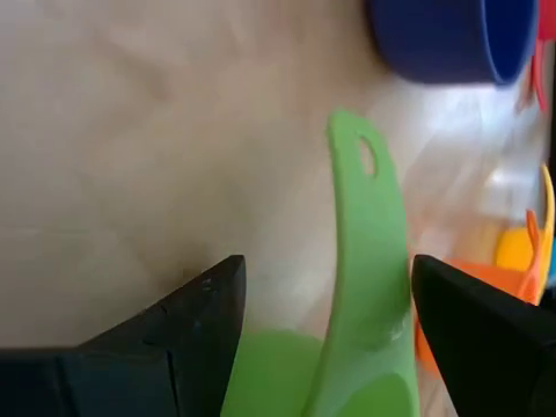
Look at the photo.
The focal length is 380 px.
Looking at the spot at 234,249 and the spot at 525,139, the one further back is the spot at 525,139.
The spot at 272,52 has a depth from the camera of 5 inches.
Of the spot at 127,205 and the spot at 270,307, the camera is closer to the spot at 127,205.
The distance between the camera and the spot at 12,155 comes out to 3 inches.
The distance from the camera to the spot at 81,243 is 3 inches.
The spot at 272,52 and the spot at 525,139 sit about 15 inches from each other.
